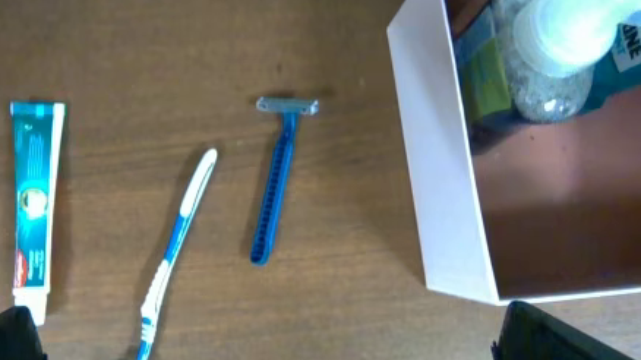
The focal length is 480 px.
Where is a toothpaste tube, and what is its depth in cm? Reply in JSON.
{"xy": [35, 116], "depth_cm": 31.9}
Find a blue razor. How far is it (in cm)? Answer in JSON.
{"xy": [290, 107], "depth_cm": 33.0}
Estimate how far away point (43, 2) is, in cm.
34.4
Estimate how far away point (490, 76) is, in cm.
25.9
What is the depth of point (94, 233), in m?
0.317
